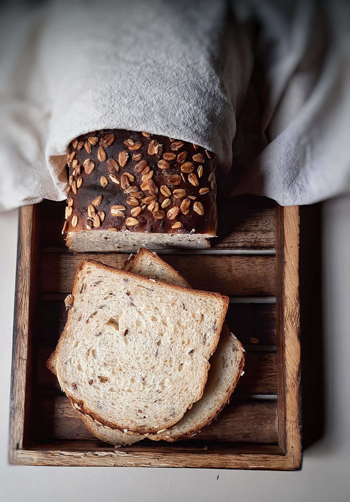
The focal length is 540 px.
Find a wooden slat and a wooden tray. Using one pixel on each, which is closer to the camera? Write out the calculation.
Wooden slat: pixel (154, 460), depth: about 39.7 cm
Wooden tray: pixel (249, 316), depth: about 43.8 cm
Comparison: 39.7 < 43.8
Answer: wooden slat
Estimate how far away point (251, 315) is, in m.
0.438
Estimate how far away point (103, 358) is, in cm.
40.5
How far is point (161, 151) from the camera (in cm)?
37.0
